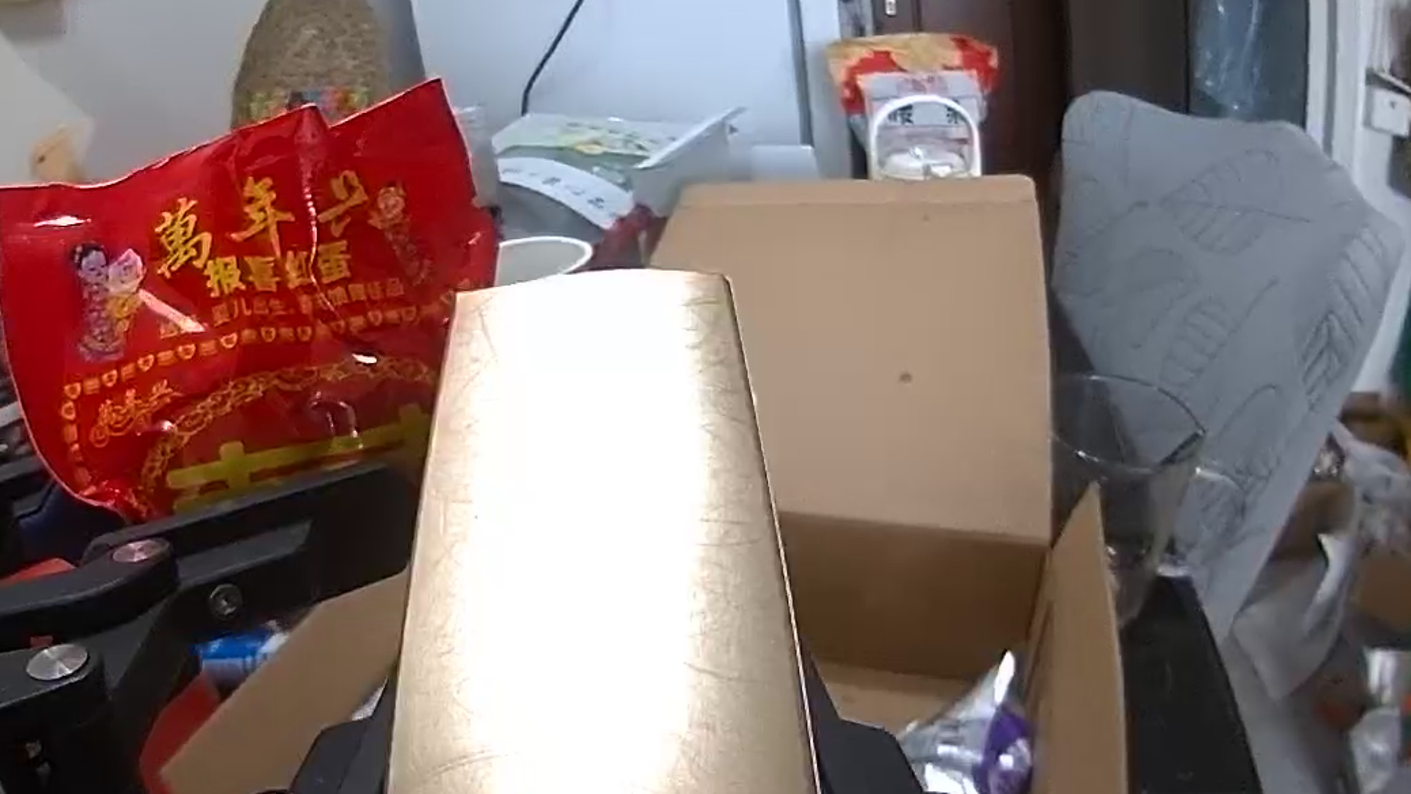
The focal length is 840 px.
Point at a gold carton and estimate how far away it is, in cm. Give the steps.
Location: (612, 619)
Endpoints: (405, 623), (794, 623)
Apparent span = 794 - 405 = 389 px
True span ≈ 4.3 cm
Depth = focal length · true span / apparent span = 840 · 4.3 / 389 = 9.3 cm
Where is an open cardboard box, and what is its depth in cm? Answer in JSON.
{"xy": [911, 347], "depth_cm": 38.1}
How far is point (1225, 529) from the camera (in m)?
0.32
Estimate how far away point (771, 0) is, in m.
0.82
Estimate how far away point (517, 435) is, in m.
0.11
